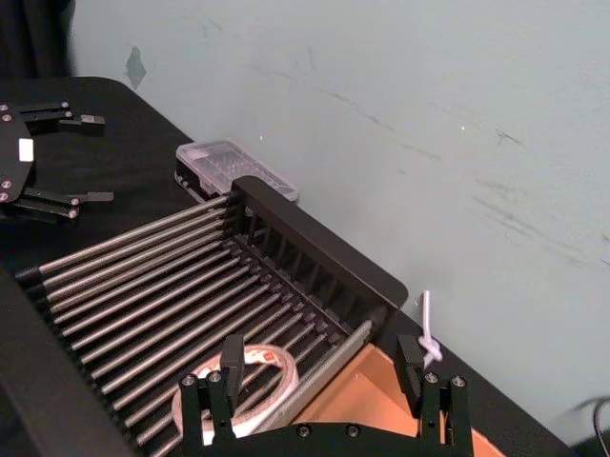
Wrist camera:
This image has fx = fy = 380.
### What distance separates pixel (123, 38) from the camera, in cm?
69.4 cm from the camera.

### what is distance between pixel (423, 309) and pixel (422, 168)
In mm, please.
I'd say 156 mm.

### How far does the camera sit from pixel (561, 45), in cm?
26.7 cm from the camera.

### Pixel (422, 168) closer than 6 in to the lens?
Nope

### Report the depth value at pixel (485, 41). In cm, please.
Looks like 29.9 cm.

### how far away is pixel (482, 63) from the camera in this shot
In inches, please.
Roughly 12.0 in.

